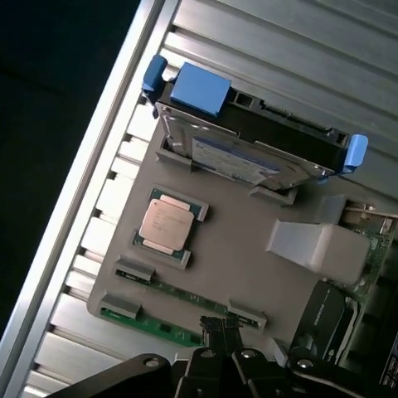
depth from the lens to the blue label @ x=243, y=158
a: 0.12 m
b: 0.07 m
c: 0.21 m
c
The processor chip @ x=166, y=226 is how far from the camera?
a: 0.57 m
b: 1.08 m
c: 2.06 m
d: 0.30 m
d
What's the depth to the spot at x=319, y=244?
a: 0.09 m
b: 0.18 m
b
